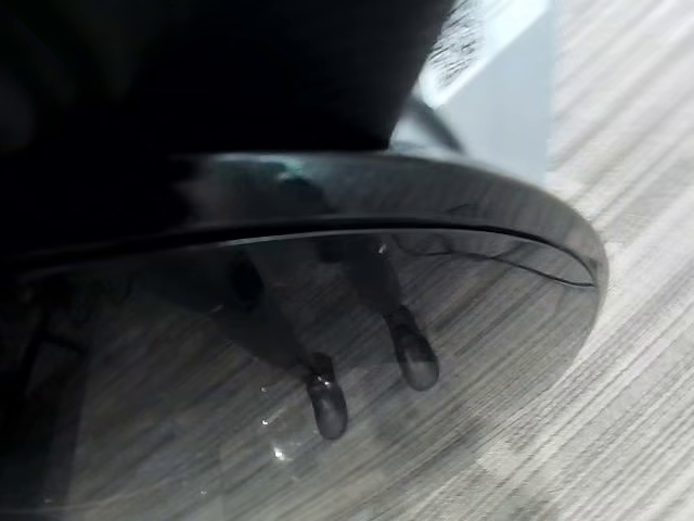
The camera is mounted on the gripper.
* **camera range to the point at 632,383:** 19.1 in
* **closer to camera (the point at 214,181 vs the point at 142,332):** the point at 214,181
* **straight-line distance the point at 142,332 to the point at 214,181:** 2.6 in
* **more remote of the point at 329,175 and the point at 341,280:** the point at 341,280
